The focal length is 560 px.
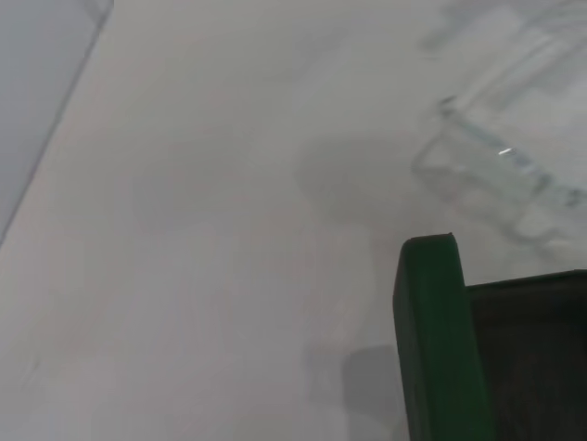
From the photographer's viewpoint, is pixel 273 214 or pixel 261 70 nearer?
pixel 273 214

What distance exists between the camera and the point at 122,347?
13.34 inches

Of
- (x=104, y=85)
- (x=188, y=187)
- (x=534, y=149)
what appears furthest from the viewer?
(x=104, y=85)

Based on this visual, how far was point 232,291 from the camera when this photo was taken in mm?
334

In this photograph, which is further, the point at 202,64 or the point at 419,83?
the point at 202,64

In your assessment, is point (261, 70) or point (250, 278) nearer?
point (250, 278)

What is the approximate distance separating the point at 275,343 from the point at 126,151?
186 mm

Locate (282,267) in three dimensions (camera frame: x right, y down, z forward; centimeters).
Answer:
(-0.7, 2.8, 33.2)

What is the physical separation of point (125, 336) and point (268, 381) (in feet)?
0.318

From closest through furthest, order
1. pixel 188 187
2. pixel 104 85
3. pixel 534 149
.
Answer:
pixel 534 149
pixel 188 187
pixel 104 85

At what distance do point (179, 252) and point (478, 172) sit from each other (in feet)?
0.610

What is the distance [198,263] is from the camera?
34.9 cm

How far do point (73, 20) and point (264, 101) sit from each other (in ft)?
0.555

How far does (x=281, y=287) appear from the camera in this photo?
32.7 cm

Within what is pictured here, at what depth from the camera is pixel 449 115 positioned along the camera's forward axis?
13.55 inches

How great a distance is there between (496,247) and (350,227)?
8.0 cm

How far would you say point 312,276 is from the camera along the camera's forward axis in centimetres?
32.4

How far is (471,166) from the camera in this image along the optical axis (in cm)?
32.5

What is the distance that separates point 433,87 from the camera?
1.167 ft

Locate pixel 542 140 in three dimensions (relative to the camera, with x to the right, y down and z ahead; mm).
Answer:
(139, -45, 320)

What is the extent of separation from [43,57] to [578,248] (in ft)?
1.215

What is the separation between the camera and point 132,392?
325mm

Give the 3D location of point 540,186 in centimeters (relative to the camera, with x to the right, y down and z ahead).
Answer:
(13.3, -1.8, 30.9)
